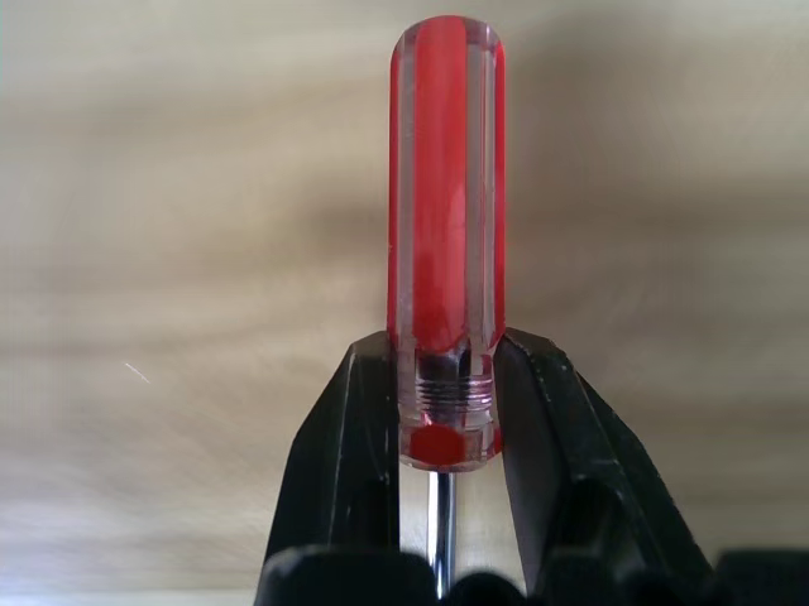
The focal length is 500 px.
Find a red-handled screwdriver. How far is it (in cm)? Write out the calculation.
Pixel: (445, 264)
Edge pixels: (388, 306), (503, 306)
Apparent size = 503 - 388 = 115 px
Physical size ~ 2.3 cm
Depth = focal length * physical size / apparent size = 500 * 2.3 / 115 = 10.0 cm
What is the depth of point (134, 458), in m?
0.146
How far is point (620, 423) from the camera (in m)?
0.070
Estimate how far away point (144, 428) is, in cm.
14.7
